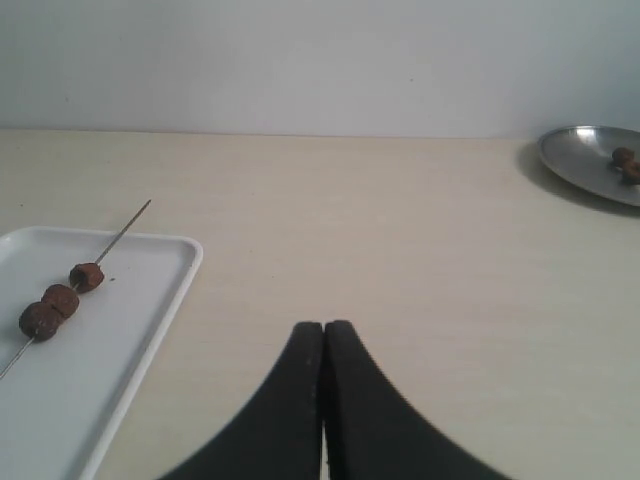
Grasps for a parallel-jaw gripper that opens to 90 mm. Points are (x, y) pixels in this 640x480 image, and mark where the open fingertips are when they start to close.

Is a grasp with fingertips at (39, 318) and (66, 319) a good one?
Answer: No

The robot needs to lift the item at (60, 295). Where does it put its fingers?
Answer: [[20, 308], [90, 334]]

